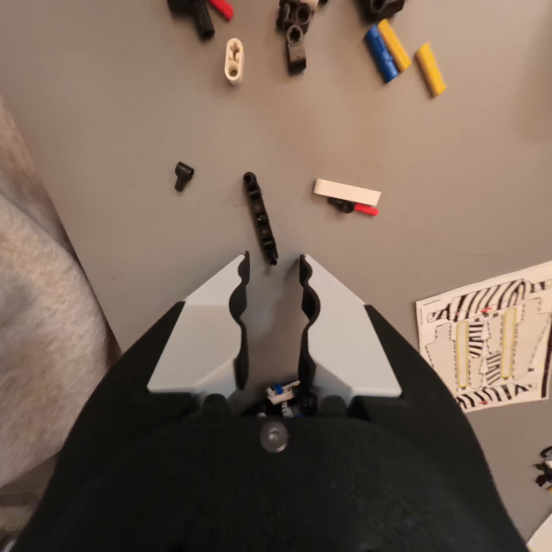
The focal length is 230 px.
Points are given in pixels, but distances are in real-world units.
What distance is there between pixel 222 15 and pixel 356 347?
159mm

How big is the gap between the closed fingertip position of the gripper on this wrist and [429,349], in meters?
0.153

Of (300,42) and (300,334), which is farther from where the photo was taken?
(300,334)

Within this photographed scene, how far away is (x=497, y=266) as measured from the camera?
0.162 metres

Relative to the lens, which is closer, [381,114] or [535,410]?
[381,114]

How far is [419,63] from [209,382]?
0.570 ft

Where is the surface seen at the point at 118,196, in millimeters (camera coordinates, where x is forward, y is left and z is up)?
(142, 97, 49)

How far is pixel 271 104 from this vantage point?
0.407 ft

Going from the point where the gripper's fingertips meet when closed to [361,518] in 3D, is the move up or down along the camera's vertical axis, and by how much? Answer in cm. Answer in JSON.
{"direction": "down", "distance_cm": 5.6}

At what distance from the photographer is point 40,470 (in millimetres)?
1643

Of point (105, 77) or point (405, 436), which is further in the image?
point (105, 77)

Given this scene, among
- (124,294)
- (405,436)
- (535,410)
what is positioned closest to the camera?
(405,436)

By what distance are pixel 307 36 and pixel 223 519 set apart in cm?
17.6

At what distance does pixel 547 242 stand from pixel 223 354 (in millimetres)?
220

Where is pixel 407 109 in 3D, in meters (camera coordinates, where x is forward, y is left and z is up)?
(0.125, -0.071, 0.090)

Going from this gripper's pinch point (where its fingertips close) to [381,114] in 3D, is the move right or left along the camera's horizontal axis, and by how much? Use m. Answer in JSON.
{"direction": "right", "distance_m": 0.057}

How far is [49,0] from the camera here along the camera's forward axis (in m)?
0.107

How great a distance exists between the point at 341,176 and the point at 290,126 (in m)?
0.040

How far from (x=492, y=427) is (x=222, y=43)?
1.249 ft

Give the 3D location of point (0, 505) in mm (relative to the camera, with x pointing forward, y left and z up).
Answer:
(1640, 1951, -1626)

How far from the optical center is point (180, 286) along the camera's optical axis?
16.7 cm

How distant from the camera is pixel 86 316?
168mm

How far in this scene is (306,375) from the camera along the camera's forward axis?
7.7 cm

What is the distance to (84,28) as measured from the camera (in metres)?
0.111

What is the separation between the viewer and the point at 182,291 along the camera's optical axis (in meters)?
0.169

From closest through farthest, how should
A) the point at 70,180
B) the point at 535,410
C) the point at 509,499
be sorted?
the point at 70,180
the point at 535,410
the point at 509,499

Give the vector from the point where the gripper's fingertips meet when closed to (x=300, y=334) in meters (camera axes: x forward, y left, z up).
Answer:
(0.033, -0.019, -0.061)
